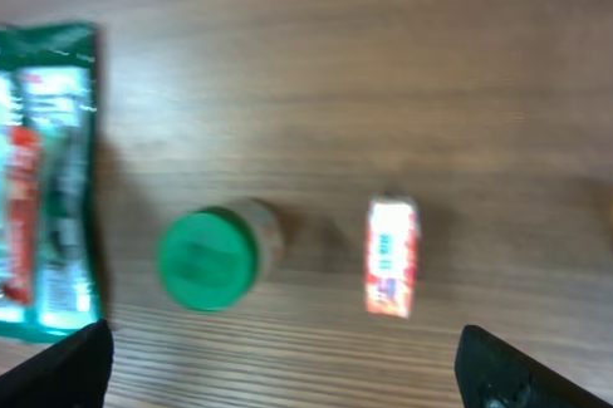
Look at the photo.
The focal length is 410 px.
(1) In the approach direction, what's the distance between the fingertips and the green-lidded jar at <221, 245>?
Solution: Measured along the approach axis, the fingertips are short of the green-lidded jar at <221, 245> by 145 millimeters.
(2) How far left or right should I steer the arm to line up with the green-lidded jar at <221, 245>?
Solution: The left/right gap between the gripper fingers and the green-lidded jar at <221, 245> measures 39 millimeters left.
